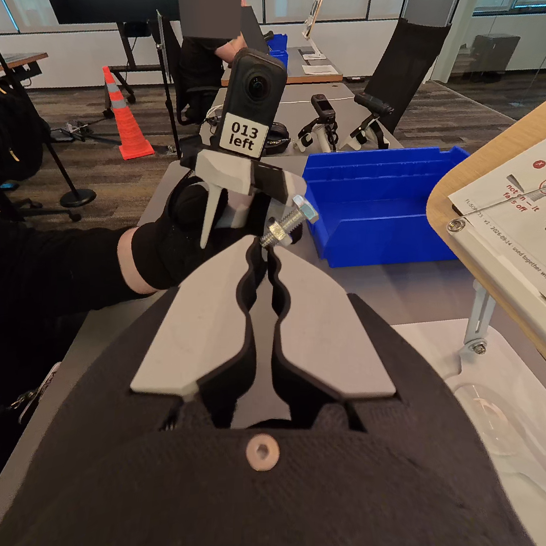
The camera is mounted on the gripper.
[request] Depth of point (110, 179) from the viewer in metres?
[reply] It's about 2.23 metres away.
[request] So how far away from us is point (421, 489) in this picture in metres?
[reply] Point (421, 489) sits about 0.05 metres away.
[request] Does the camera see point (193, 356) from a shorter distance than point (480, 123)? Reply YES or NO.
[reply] YES
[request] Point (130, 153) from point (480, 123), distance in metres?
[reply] roughly 3.68 metres
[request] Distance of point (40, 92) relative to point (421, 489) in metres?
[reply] It comes to 6.31 metres.
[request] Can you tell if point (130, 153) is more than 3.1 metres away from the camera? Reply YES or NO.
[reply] NO
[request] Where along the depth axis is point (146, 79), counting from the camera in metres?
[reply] Its depth is about 4.17 metres.
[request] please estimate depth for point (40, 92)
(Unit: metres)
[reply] It's 4.12 metres away.
